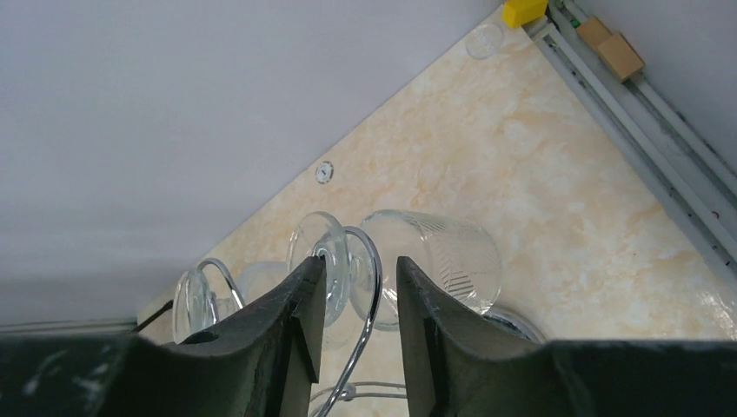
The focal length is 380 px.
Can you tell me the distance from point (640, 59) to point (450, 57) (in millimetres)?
233

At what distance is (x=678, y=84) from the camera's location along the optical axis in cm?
37.9

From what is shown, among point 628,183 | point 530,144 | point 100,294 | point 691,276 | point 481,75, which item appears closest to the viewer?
point 691,276

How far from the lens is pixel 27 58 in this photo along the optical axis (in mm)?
378

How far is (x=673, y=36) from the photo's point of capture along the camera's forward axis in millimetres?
332

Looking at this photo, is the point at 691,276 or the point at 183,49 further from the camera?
the point at 183,49

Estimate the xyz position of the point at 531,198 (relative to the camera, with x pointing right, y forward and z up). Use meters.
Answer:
(0.195, 0.449, 0.015)

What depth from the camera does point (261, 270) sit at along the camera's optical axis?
69.1 cm

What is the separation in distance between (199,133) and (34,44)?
20.0cm

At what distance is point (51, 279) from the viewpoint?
731mm

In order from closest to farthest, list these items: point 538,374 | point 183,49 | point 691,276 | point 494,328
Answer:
point 538,374
point 494,328
point 691,276
point 183,49

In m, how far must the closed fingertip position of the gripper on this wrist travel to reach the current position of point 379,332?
0.42

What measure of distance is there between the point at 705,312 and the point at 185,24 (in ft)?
1.93

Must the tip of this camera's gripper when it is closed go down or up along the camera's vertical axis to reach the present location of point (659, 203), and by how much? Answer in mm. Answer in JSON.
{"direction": "up", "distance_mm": 28}

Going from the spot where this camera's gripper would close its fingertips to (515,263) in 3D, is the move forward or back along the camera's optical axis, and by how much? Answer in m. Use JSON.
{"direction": "forward", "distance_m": 0.299}

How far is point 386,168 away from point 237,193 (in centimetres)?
29.3

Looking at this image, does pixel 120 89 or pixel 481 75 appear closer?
pixel 120 89

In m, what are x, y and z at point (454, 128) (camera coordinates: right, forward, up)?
(0.121, 0.527, 0.116)

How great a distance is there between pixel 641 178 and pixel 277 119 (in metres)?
0.47

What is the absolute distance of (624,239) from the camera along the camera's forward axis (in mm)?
387

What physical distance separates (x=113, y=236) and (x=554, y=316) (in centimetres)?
73.1

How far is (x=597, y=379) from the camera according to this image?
0.104ft

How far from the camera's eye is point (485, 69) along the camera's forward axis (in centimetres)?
51.4

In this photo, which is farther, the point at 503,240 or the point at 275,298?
the point at 503,240

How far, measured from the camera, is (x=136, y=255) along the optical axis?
2.496 feet

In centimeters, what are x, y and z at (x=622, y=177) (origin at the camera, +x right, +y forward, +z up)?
(27.1, 39.7, 3.6)

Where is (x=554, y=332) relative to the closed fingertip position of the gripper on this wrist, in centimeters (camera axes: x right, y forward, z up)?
(20.8, 26.2, -11.3)
